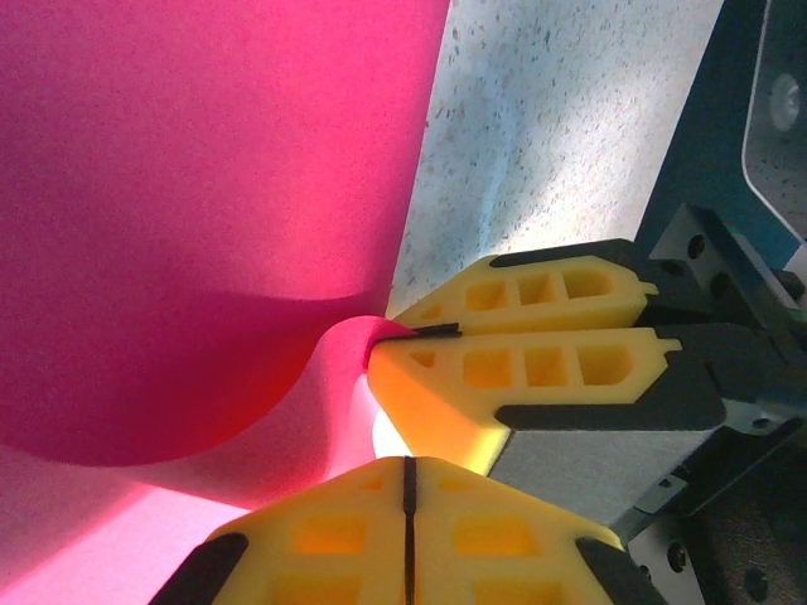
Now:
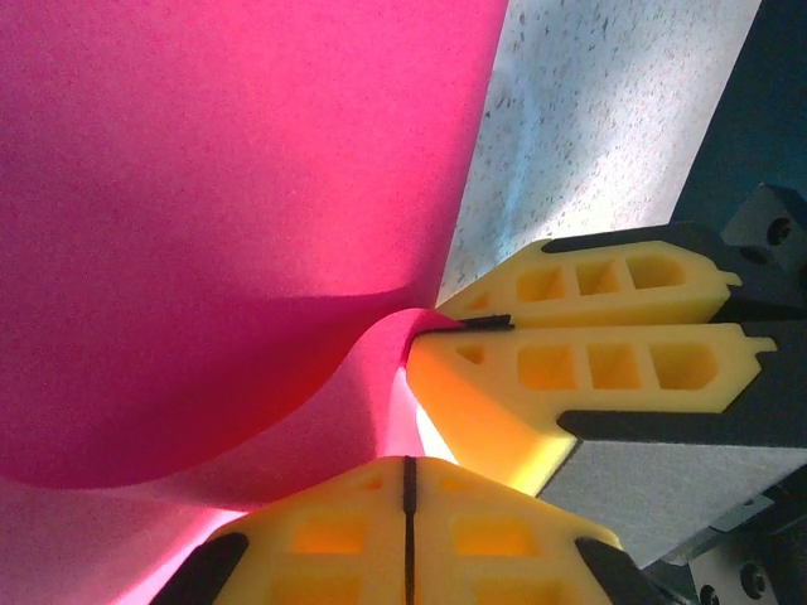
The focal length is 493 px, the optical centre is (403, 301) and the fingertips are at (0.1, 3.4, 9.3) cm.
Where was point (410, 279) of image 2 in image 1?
[364, 286]
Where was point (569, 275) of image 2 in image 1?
[512, 287]
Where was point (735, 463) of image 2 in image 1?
[643, 446]
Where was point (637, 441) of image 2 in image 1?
[561, 430]
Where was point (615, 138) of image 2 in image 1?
[570, 143]
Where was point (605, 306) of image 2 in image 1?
[542, 314]
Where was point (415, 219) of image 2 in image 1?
[369, 227]
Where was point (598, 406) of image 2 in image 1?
[530, 401]
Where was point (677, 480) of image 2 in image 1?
[599, 464]
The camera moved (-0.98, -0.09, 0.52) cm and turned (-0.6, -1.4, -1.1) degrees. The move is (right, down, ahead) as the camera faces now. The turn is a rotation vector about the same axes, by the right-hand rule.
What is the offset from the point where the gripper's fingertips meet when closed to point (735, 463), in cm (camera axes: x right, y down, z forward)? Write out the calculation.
Match in image 1: (643, 446)
Lens distortion: small
With the camera's turn undone = (643, 446) rotated by (0.6, 1.4, 1.1) degrees = (654, 447)
Disparity in x = 654 − 735 = -81 px
Pixels from centre = 654 − 403 = 251 px
Depth = (focal length × move right − pixels from centre × move ahead) / disparity = (493 × (-0.98) − 251 × 0.52) / (-81) = (-483.14 − 130.52) / (-81) = -613.66 / (-81) = 7.6 cm
Right of the camera = (x − centre x) × depth / focal length = (735 − 403) × 7.6 / 493 = 5.1 cm
Down from the camera = (y − centre y) × depth / focal length = (463 − 301) × 7.6 / 493 = 2.5 cm
Offset = (right, down, depth) − fingertips = (5.1, 2.5, 7.6) − (0.1, 3.4, 9.3) = (5.0, -0.9, -1.7) cm
Is that point where the fingertips would close? no
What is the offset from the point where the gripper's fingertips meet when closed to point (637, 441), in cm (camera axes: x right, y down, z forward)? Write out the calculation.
Match in image 1: (561, 430)
Lens distortion: small
With the camera's turn undone = (561, 430) rotated by (0.6, 1.4, 1.1) degrees = (571, 429)
Disparity in x = 571 − 637 = -66 px
Pixels from centre = 571 − 403 = 168 px
Depth = (focal length × move right − pixels from centre × move ahead) / disparity = (493 × (-0.98) − 168 × 0.52) / (-66) = (-483.14 − 87.36) / (-66) = -570.5 / (-66) = 8.6 cm
Right of the camera = (x − centre x) × depth / focal length = (637 − 403) × 8.6 / 493 = 4.1 cm
Down from the camera = (y − centre y) × depth / focal length = (441 − 301) × 8.6 / 493 = 2.4 cm
Offset = (right, down, depth) − fingertips = (4.1, 2.4, 8.6) − (0.1, 3.4, 9.3) = (4.0, -1.0, -0.7) cm
Is that point where the fingertips would close? maybe
